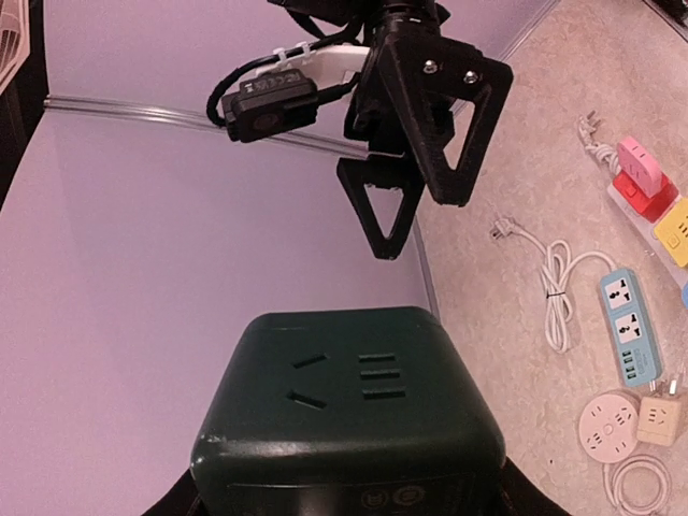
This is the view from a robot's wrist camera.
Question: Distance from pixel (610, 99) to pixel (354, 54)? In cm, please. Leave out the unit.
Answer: 50.5

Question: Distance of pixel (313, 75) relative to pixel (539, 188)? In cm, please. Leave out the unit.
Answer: 52.9

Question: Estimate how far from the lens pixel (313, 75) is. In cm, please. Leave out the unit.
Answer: 20.4

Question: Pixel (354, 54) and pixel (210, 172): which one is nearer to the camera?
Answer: pixel (354, 54)

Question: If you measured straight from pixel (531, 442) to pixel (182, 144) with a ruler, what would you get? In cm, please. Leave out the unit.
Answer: 92.1

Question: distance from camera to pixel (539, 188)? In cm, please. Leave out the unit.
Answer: 59.6

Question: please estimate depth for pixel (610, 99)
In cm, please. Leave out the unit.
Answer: 46.0

